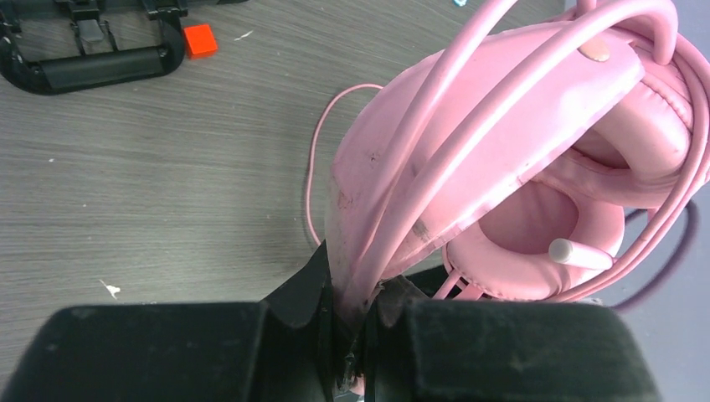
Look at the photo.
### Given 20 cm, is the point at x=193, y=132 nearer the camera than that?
no

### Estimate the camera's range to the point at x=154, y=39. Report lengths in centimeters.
It's roughly 34.3 cm from the lens.

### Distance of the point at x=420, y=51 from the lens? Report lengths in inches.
It's about 21.5 in away.

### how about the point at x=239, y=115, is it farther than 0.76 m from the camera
no

